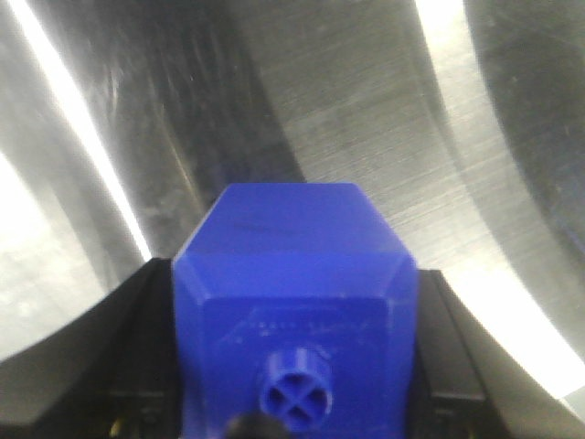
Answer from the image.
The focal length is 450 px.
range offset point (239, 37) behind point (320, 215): 103 millimeters.
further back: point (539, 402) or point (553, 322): Point (553, 322).
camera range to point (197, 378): 81 millimeters.
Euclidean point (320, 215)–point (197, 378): 44 millimeters.
